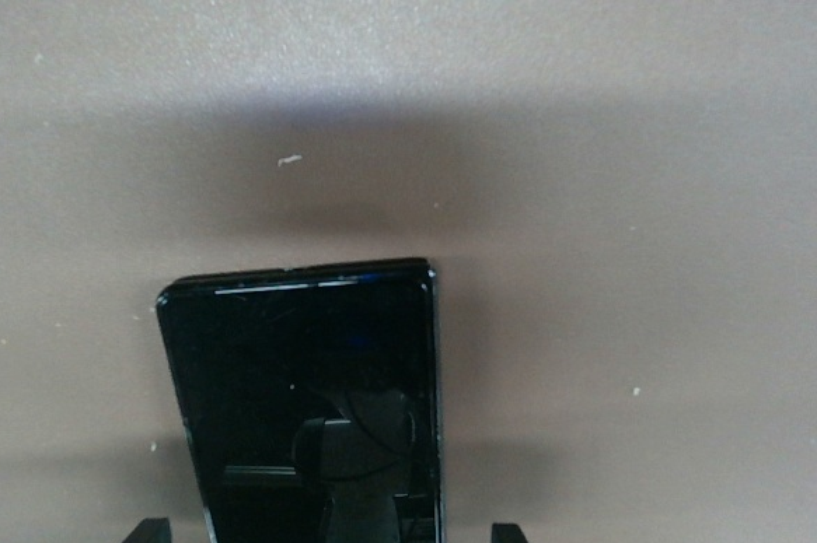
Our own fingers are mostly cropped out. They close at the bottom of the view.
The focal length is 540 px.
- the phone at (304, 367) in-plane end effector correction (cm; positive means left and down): [+0.7, -5.4]
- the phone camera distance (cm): 14.3
